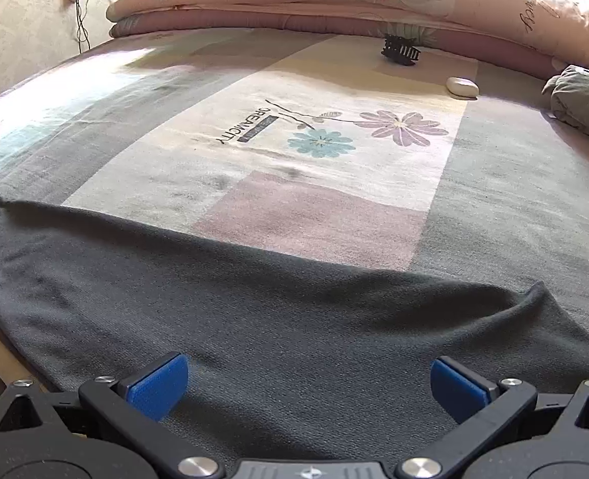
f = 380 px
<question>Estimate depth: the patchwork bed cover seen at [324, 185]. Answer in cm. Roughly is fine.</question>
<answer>Estimated at 34 cm.</answer>
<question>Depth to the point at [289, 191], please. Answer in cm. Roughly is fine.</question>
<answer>34 cm or so.</answer>
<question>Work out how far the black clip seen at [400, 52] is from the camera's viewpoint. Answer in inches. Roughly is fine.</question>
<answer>25 in.</answer>
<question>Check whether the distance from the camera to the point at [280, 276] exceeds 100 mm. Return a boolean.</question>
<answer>true</answer>
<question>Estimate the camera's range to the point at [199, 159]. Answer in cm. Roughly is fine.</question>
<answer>Somewhere near 39 cm.</answer>
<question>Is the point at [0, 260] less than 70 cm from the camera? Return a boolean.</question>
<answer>true</answer>
